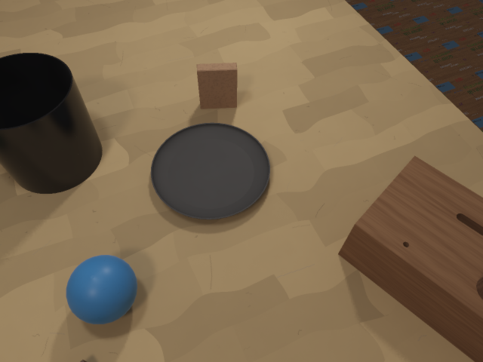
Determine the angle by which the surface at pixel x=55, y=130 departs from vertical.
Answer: 1 deg.
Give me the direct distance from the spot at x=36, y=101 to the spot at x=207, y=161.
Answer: 7.9 inches.
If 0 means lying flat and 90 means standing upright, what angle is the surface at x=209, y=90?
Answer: 90 deg.
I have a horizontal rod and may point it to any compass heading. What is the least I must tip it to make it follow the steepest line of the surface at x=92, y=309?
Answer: 52 deg.
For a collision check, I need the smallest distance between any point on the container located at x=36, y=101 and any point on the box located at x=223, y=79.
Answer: 4.9 inches.
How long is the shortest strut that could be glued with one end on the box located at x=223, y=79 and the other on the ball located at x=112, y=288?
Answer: 8.7 inches.
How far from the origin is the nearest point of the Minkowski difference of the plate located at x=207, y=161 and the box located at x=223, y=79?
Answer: 1.4 inches.
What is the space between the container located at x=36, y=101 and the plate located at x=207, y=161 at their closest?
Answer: 2.5 inches.
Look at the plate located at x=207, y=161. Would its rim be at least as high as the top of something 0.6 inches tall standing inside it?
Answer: No.
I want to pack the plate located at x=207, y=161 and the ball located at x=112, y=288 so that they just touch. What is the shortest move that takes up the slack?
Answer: 2.8 inches.
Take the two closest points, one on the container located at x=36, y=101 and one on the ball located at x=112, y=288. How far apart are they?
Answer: 4.2 inches.
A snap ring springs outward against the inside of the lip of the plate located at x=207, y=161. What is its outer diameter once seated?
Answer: 5.0 inches.
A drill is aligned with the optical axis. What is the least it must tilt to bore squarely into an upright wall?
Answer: 56 deg.
